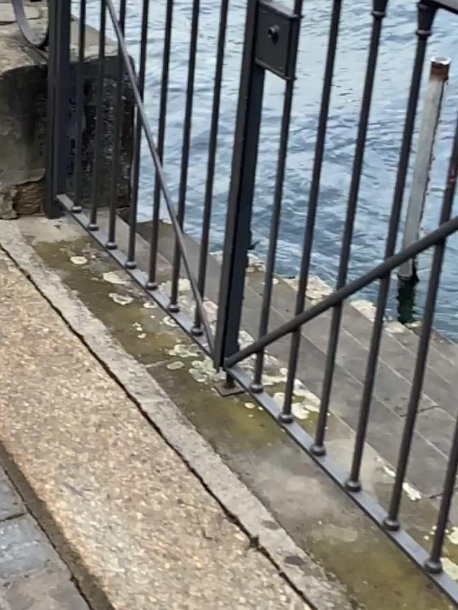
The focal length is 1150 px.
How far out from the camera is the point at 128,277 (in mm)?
3015

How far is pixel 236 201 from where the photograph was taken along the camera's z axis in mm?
2337

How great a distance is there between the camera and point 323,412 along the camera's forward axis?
257 centimetres

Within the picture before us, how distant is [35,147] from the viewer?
10.3ft

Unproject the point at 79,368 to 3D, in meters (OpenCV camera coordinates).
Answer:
(-0.34, 0.15, 2.65)

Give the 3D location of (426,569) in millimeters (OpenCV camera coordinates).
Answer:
(360, 482, 2147)

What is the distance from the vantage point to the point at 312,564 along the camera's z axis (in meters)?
2.12

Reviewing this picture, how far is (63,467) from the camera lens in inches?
92.2

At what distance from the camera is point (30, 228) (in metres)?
3.22

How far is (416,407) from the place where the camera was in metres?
2.86

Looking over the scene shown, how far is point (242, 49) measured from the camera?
2193 millimetres
